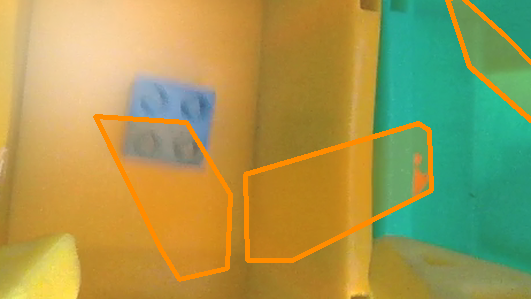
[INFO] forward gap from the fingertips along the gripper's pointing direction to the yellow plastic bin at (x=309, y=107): 2.6 inches
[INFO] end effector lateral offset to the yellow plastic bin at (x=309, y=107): right: 1.1 inches
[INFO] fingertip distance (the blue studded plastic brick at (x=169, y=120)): 3.7 inches
